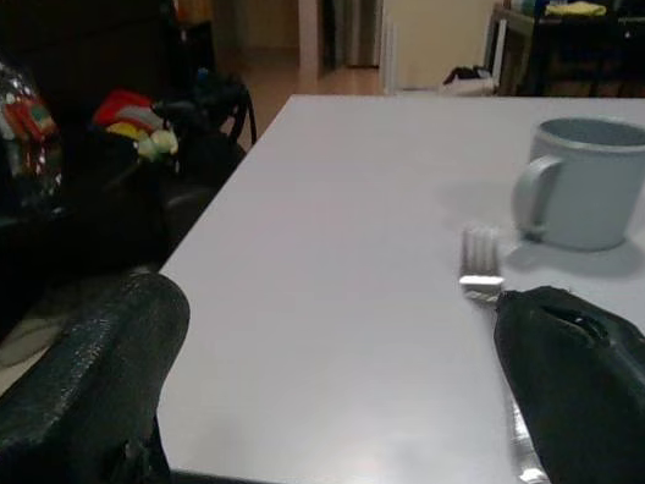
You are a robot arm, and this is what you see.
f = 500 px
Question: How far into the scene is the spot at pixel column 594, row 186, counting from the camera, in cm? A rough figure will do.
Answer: 35 cm

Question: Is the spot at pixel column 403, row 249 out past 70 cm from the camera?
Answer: no

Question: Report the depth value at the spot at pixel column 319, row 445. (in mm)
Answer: 231 mm

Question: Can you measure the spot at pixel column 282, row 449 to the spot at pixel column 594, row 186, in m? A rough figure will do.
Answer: 0.27 m

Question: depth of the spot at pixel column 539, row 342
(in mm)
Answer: 87 mm

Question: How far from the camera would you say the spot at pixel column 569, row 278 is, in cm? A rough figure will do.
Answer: 35 cm

